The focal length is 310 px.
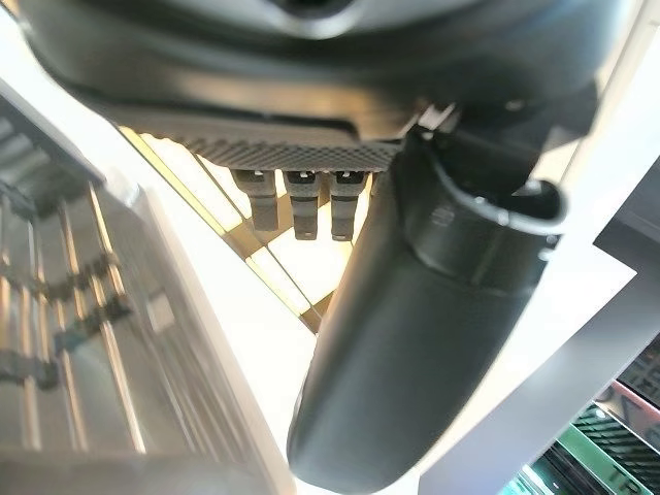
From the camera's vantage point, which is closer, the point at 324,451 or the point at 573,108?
the point at 573,108

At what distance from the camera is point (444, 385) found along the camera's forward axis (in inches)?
2.55

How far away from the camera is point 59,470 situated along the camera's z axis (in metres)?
0.11

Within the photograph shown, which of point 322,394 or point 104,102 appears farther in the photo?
point 322,394

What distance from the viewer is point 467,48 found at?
4.1cm

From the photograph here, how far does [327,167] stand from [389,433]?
0.07 m

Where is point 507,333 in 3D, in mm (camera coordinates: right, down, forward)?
(31, 13, 58)

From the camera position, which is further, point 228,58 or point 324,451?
point 324,451

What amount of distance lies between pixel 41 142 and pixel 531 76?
0.45 meters

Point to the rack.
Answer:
[72,340]

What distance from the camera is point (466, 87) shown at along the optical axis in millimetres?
46

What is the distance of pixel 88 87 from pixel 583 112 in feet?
0.26

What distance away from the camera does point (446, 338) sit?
5.8 centimetres

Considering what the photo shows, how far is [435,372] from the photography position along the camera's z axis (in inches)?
2.48

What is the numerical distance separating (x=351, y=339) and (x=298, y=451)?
46 millimetres

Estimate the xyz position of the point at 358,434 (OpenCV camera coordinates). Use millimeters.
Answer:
(4, 41, 76)

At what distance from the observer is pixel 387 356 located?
6.2 cm

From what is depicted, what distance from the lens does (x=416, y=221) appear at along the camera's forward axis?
0.05 meters
